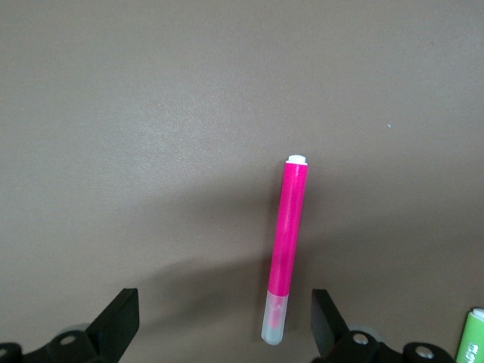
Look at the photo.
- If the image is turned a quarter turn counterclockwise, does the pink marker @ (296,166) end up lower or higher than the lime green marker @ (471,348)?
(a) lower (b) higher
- (a)
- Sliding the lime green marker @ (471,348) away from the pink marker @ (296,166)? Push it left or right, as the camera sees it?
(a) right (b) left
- (a)
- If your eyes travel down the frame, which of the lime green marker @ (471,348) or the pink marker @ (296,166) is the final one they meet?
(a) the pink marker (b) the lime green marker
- (b)
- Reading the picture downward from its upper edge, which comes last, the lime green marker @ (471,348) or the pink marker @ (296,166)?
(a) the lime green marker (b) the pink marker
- (a)
